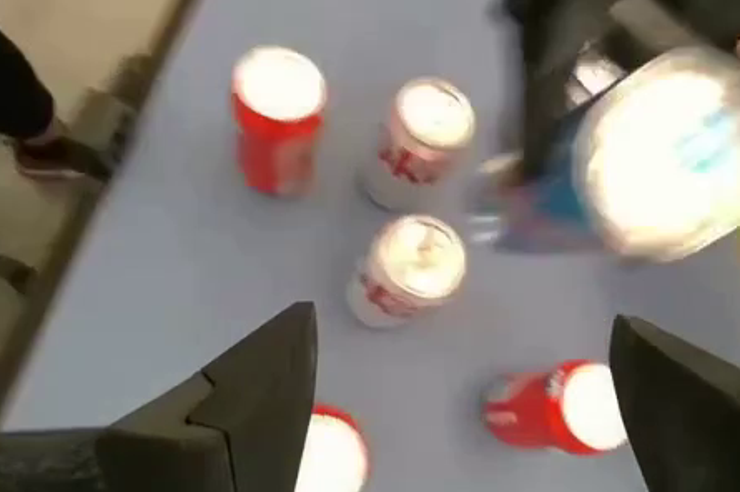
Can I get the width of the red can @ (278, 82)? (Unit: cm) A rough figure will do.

It measures about 6 centimeters.

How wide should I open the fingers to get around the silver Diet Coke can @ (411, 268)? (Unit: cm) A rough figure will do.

Roughly 6 centimeters.

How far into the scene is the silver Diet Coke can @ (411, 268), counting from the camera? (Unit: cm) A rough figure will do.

35 centimeters, roughly.

